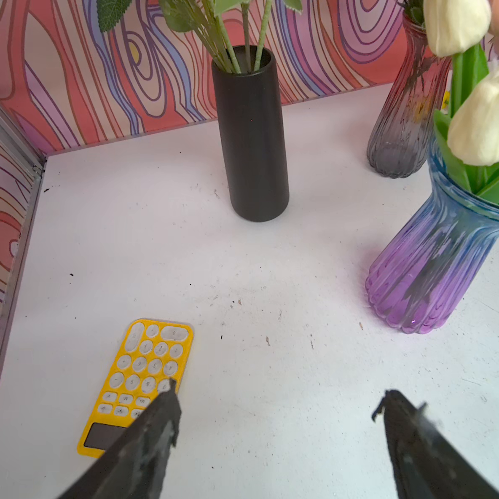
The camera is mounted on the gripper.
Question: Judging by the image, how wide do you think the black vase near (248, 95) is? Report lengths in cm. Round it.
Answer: That'd be about 8 cm.

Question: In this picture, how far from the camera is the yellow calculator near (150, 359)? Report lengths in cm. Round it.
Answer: The depth is 34 cm.

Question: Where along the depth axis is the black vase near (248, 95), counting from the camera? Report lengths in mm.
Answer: Its depth is about 307 mm.

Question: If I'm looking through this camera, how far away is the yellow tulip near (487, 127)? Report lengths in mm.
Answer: 136 mm.

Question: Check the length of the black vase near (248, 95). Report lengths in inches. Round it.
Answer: Approximately 8 in.

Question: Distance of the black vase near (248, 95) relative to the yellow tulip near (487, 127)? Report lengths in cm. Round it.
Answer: My estimate is 24 cm.

